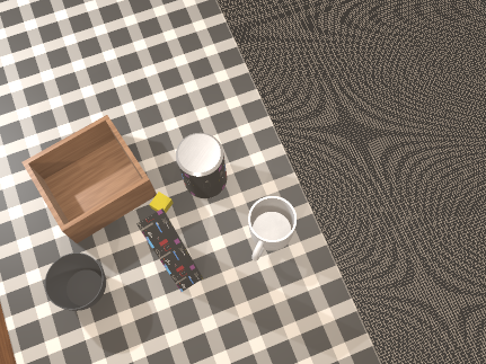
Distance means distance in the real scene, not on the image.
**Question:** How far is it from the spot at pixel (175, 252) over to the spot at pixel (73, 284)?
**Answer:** 19.3 cm

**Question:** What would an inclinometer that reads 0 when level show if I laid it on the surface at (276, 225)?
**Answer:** 0°

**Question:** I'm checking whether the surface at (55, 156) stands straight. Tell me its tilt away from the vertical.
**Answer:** 1°

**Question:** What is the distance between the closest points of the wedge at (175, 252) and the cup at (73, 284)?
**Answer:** 8.3 cm

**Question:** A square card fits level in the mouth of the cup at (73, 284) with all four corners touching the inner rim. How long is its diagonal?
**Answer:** 8.5 cm

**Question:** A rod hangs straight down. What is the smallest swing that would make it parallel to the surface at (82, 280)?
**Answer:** 90°

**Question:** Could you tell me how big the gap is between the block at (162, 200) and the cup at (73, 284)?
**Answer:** 12.7 cm

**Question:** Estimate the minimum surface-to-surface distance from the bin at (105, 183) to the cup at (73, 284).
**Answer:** 3.4 cm

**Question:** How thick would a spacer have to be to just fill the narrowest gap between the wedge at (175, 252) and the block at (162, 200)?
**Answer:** 5.2 cm

